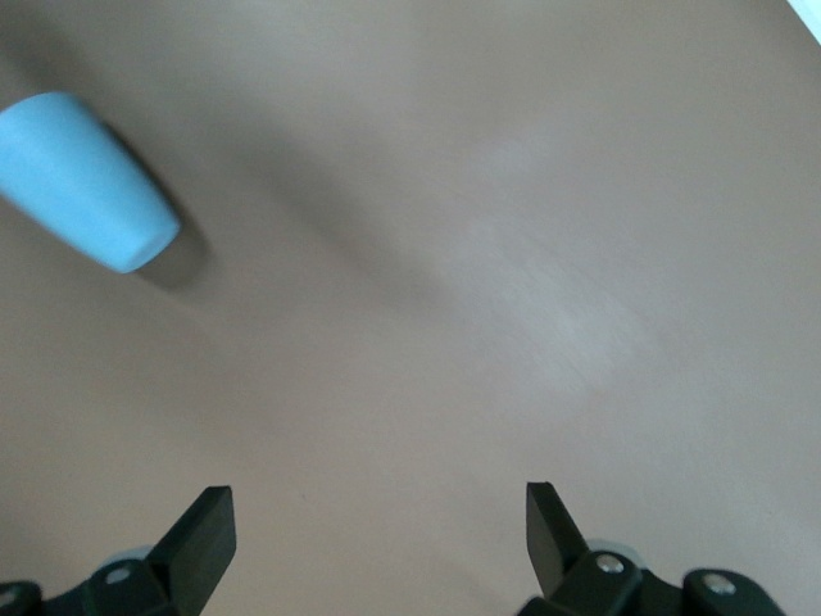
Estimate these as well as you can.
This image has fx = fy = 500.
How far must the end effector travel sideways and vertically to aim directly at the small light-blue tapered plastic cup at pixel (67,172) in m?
0.207 metres left and 0.129 metres up

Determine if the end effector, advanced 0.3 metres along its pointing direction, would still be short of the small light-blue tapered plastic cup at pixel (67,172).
no

